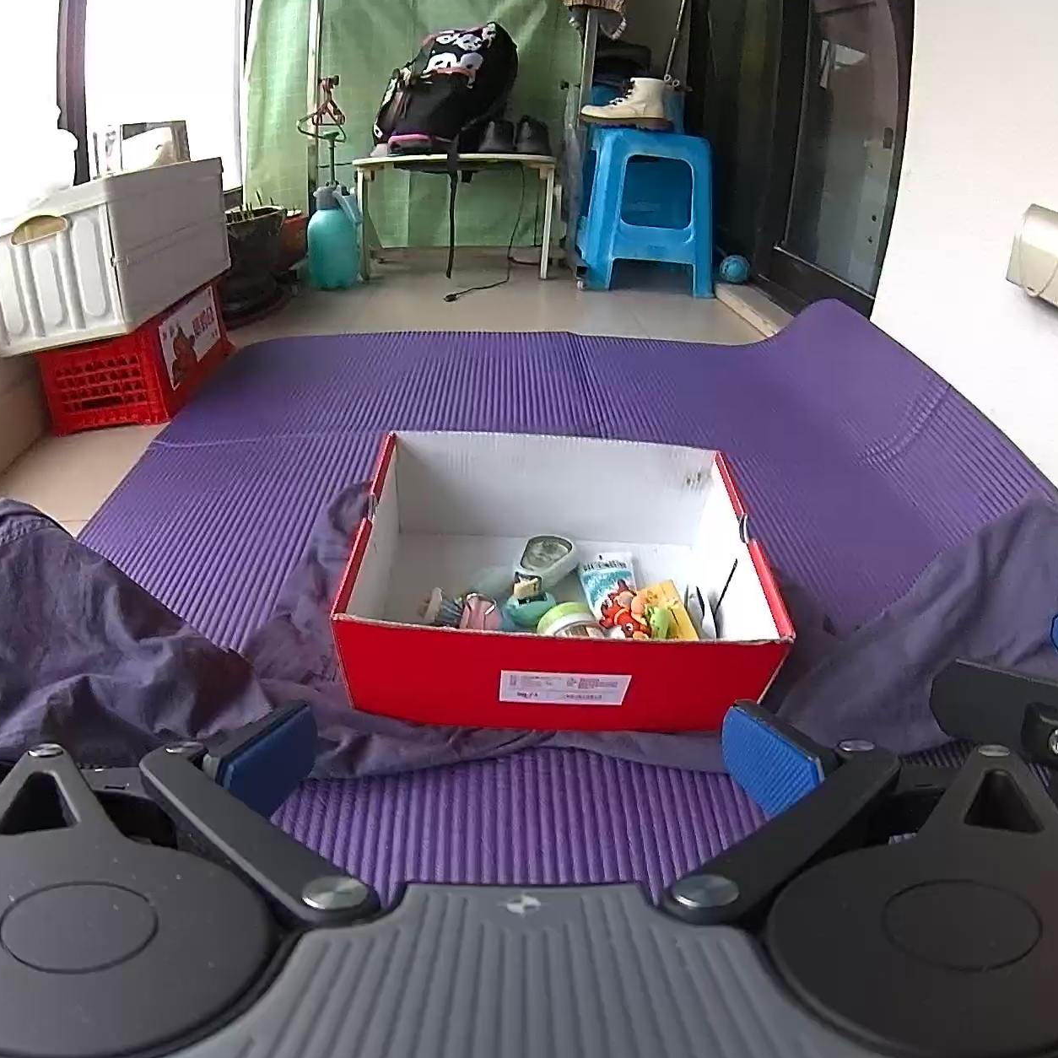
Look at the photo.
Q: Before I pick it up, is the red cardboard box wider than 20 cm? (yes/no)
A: Yes.
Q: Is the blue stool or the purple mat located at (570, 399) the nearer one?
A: purple mat
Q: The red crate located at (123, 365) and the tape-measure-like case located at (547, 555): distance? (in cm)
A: 71.2
